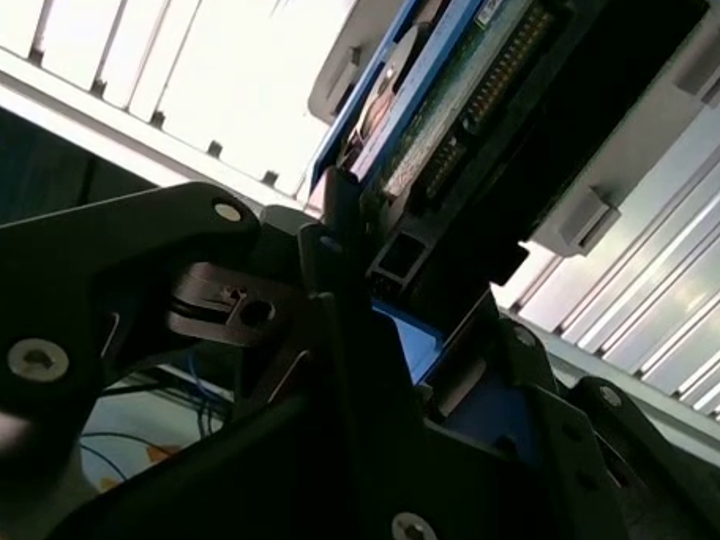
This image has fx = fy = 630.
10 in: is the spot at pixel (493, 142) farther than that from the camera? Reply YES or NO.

NO.

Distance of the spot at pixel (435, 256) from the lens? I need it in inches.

Maybe 5.0 in.

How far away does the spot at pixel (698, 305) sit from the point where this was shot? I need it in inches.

That's 17.8 in.

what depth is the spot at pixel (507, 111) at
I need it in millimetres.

I'd estimate 113 mm.

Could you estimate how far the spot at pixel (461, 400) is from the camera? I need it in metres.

Around 0.124 m.

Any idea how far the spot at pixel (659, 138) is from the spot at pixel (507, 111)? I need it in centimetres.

Roughly 31.9 cm.

